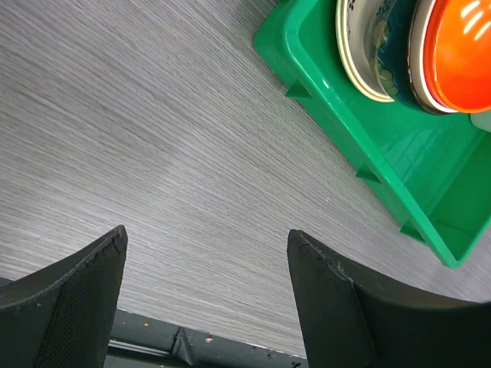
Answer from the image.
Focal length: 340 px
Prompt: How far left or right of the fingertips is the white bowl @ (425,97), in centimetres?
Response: right: 15.3 centimetres

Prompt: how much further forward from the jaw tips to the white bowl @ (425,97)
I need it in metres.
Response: about 0.123 metres

